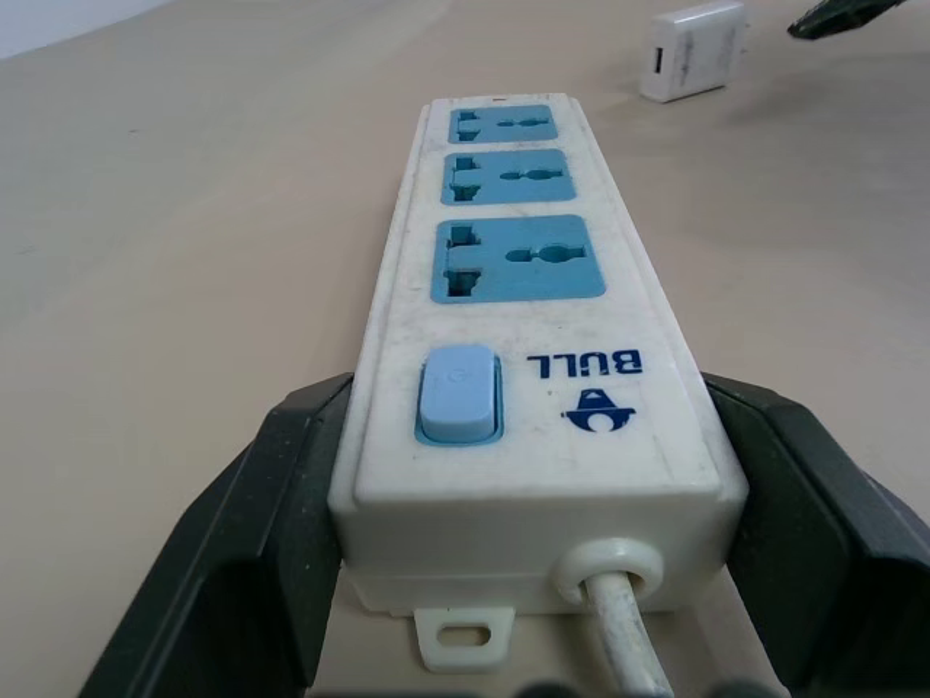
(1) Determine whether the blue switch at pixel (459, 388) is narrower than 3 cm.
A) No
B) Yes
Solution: B
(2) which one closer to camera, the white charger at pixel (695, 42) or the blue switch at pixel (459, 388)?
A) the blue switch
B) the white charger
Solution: A
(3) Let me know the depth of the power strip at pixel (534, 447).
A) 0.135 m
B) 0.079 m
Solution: B
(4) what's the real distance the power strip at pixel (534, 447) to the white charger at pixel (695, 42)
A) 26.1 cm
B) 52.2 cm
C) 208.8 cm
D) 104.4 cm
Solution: A
